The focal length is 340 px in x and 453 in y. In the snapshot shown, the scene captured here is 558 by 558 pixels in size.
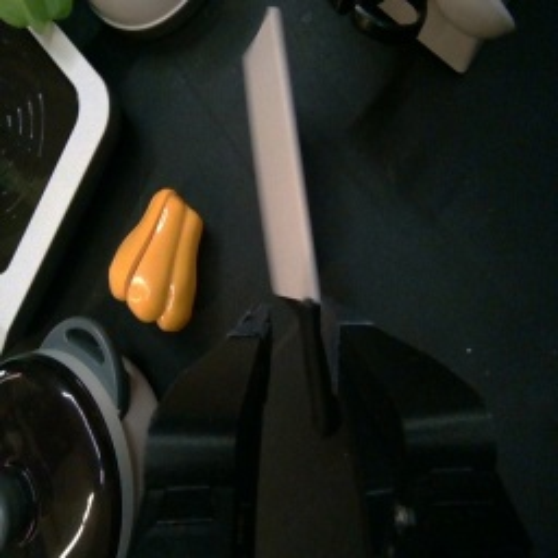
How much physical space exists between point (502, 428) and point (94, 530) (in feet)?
0.683

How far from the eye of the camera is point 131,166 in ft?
0.775

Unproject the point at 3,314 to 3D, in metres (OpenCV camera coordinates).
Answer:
(-0.187, 0.019, 0.228)

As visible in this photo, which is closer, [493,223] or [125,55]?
[493,223]

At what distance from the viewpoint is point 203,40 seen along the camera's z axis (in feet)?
0.721

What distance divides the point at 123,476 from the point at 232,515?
0.138 m

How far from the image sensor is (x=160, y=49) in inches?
9.03

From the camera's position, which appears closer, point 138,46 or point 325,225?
point 325,225

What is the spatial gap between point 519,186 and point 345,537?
17.0 cm

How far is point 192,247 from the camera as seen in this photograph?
0.195 meters

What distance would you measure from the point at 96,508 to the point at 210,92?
18.8cm

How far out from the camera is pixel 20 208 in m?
0.221

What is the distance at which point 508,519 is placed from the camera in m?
0.065

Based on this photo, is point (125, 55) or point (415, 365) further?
point (125, 55)

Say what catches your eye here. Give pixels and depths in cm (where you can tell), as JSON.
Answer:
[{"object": "small orange toy", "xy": [158, 258], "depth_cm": 18.4}, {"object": "knife", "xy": [280, 166]}]

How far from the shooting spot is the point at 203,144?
0.723 feet

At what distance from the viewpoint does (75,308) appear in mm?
250

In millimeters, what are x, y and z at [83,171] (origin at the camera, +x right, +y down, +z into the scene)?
(-121, -49, 209)
